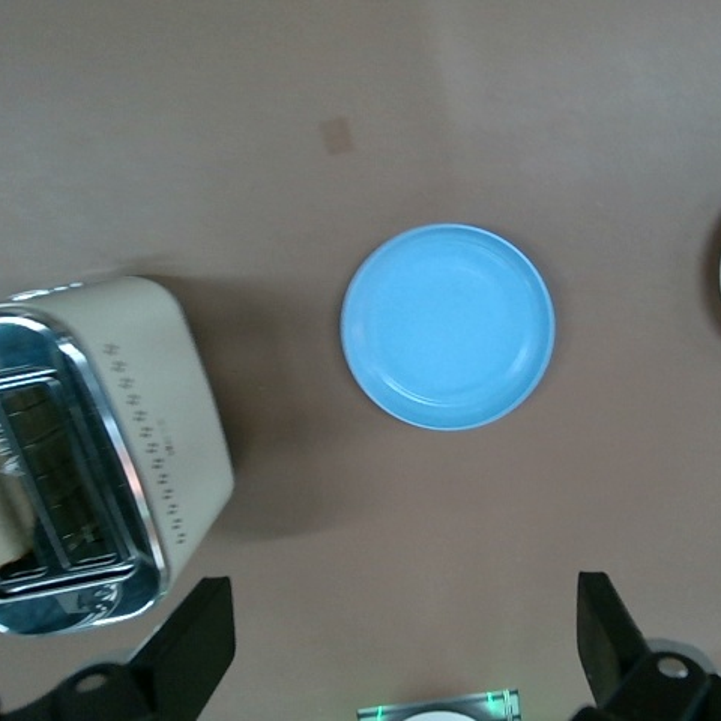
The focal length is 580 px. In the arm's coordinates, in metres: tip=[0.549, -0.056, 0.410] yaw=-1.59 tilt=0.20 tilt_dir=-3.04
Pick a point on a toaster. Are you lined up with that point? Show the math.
Toaster: at (86, 391)
Where the gripper would land: (423, 309)
Error right in the picture ≈ -0.227 m
Error up in the picture ≈ -0.016 m
Picture right, in the arm's axes = (cos(yaw), sin(yaw)) = (cos(-1.59), sin(-1.59)) = (-0.019, -1.000)
Picture up, in the arm's axes = (-sin(yaw), cos(yaw)) = (1.000, -0.019)
Move = error right · picture right + error up · picture up = -0.227 · (-0.019, -1.000) + (-0.016) · (1.000, -0.019) = (-0.012, 0.227) m
Target = tip + move = (0.549, -0.056) + (-0.012, 0.227) = (0.537, 0.171) m
Distance to move = √((-0.012)² + 0.227²) = 0.227 m
Lined up (within 0.02 m)? 0.227 ≥ 0.02, so no
